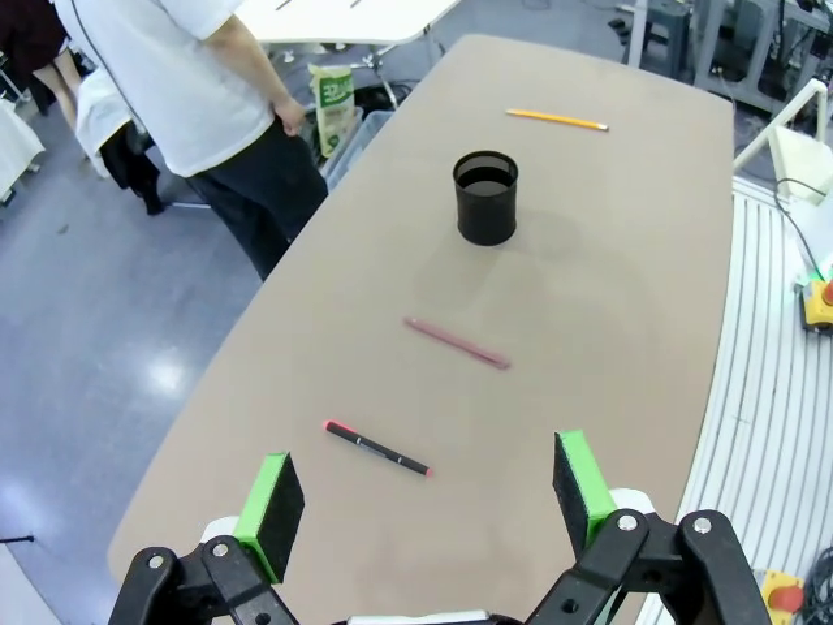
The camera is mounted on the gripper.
A person stands opposite the camera, facing it. Is 'reach right from the black pen located at (x=331, y=426)' the right advice for getting the yellow-orange pen located at (x=513, y=111)?
no
If you removed whichever of the yellow-orange pen located at (x=513, y=111) or the black pen located at (x=331, y=426) is further right in the image, which would remain?
the black pen
